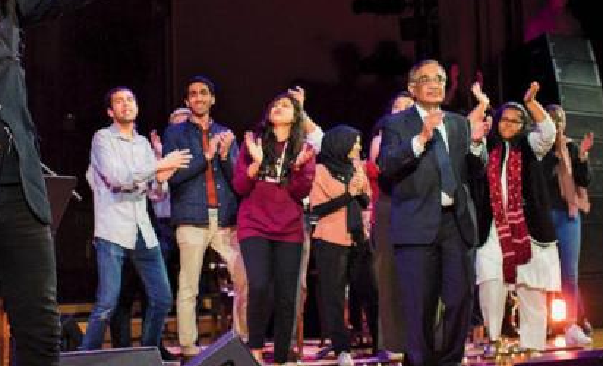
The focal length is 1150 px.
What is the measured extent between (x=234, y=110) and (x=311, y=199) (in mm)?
7308

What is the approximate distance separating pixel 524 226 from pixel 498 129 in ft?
2.19

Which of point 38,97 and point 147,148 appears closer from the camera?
point 147,148

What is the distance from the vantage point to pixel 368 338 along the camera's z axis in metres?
9.96

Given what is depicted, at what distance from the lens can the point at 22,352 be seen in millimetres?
3163

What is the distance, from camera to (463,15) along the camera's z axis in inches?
405

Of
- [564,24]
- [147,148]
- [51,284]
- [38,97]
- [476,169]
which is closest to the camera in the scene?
[51,284]

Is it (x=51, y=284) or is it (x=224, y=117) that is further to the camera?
(x=224, y=117)

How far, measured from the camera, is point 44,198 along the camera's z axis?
316 cm

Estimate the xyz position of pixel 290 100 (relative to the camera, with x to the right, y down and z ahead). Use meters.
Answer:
(-0.06, -0.48, 6.60)

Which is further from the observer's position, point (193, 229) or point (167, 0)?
point (167, 0)

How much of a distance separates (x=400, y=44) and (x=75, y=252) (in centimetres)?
450

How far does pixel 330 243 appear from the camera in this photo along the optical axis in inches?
289

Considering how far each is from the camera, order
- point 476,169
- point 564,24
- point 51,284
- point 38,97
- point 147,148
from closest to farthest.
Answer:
point 51,284
point 476,169
point 147,148
point 564,24
point 38,97

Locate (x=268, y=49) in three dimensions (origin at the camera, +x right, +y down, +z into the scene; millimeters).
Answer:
(-420, -1705, 14599)

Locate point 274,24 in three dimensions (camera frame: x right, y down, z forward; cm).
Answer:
(-34, -202, 1457)

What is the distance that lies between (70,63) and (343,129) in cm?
644

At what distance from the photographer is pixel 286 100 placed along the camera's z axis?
6.55 meters

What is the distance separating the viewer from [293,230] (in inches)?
246

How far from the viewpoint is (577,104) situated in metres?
9.67

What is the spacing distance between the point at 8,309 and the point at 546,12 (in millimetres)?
7793

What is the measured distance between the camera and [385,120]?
5.67 metres

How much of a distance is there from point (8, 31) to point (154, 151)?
4.97 m
